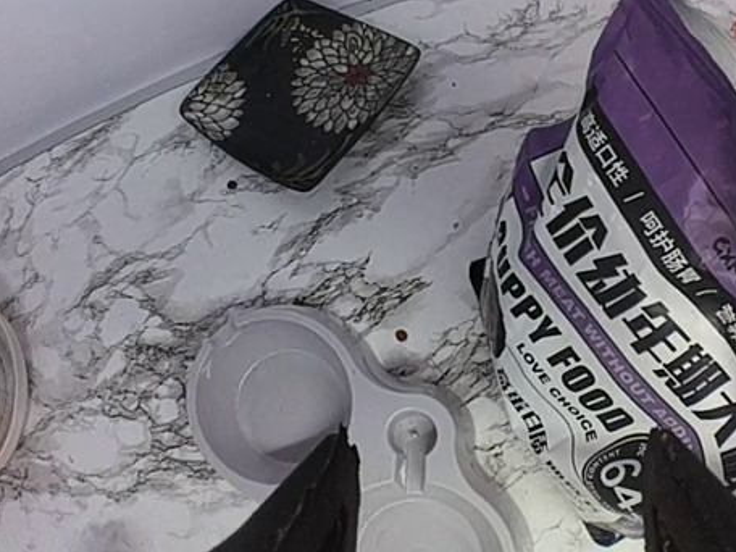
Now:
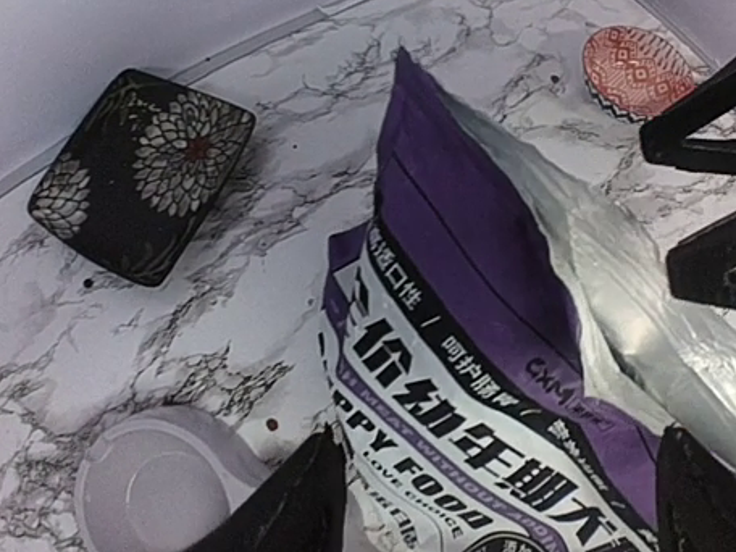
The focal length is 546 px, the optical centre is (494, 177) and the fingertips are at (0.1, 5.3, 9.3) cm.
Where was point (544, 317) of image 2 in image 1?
out of view
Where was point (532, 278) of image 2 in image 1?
[733, 160]
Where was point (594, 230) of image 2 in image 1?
out of view
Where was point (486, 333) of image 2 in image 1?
[684, 208]
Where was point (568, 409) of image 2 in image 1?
out of view
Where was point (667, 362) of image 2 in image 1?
out of view
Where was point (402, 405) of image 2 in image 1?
[584, 283]
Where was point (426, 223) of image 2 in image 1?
[642, 110]
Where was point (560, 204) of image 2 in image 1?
out of view
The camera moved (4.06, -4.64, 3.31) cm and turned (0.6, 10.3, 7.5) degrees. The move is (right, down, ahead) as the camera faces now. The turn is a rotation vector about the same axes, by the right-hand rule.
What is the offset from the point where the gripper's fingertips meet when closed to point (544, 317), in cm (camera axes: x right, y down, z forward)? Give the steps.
Match in image 1: out of view, so can't triangulate
Depth ~ 17.3 cm
Right of the camera = (x - centre x) * depth / focal length = (544 - 494) * 17.3 / 546 = 1.6 cm
Down from the camera = (y - centre y) * depth / focal length = (317 - 177) * 17.3 / 546 = 4.4 cm
From the fingertips = (right, down, depth) - fingertips = (1.6, 4.4, 17.3) - (0.1, 5.3, 9.3) = (1.5, -0.9, 8.0) cm
Between the fingers? no
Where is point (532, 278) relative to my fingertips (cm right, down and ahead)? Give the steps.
Match in image 1: (733, 160)
Lens distortion: large, but it mostly cancels out here
With the camera's turn undone = (733, 160) rotated by (-0.6, -10.3, -7.5) degrees = (620, 143)
Shift in y = 143 - 278 = -135 px
Pixels from centre = 143 - 177 = -34 px
Depth = (focal length * move down - pixels from centre * move ahead) / shift = (546 * (-4.64) - (-34) * 3.31) / (-135) = (-2533.44 - (-112.54)) / (-135) = -2420.9 / (-135) = 17.9 cm
Right of the camera = (x - centre x) * depth / focal length = (532 - 494) * 17.9 / 546 = 1.2 cm
Down from the camera = (y - centre y) * depth / focal length = (278 - 177) * 17.9 / 546 = 3.3 cm
From the fingertips = (right, down, depth) - fingertips = (1.2, 3.3, 17.9) - (0.1, 5.3, 9.3) = (1.1, -2.0, 8.6) cm
Between the fingers? no
